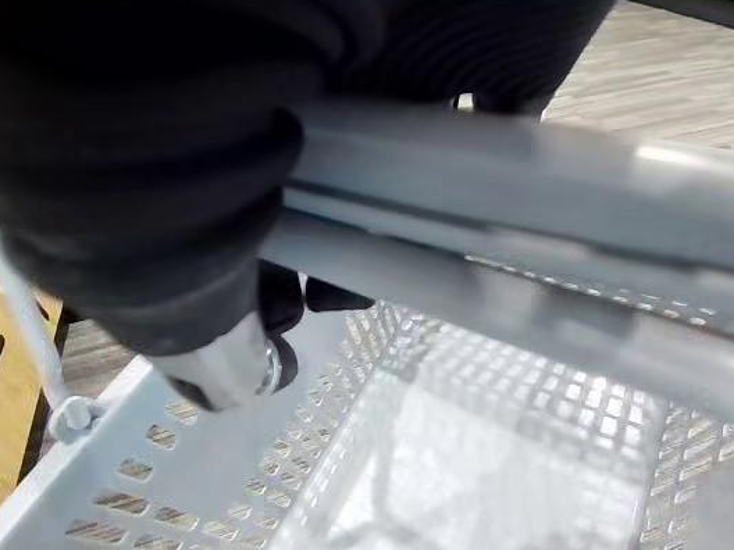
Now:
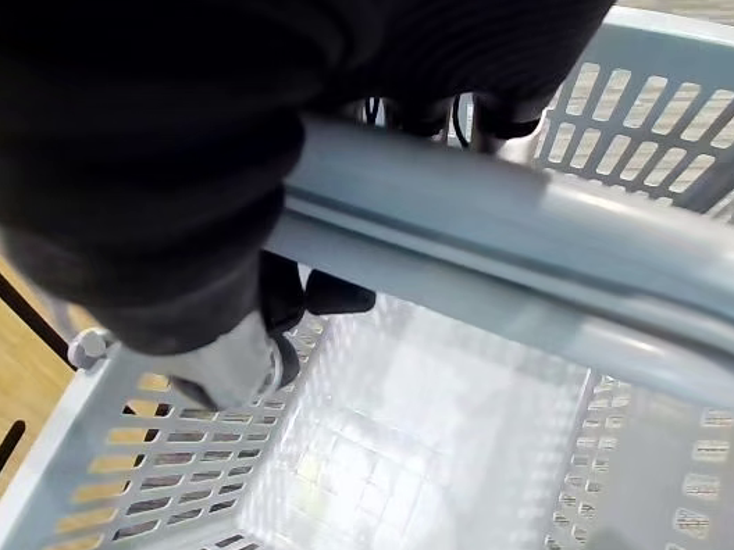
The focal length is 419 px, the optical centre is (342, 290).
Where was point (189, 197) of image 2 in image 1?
on the gripper
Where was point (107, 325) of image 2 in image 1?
on the gripper
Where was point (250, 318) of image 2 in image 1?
on the gripper
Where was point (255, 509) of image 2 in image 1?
out of view
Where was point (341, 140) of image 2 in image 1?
moved
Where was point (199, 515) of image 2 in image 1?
out of view
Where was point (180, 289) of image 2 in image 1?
on the gripper
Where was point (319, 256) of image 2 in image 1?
on the gripper
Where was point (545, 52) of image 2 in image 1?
on the gripper
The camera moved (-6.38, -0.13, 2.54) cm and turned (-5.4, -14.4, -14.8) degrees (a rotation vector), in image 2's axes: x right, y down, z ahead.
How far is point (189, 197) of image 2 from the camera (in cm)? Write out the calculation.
In image 1: it moves with the camera, so can't triangulate
Depth ≈ 5.0 cm
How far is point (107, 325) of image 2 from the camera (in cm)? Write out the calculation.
In image 1: it moves with the camera, so can't triangulate
Depth ≈ 6.8 cm
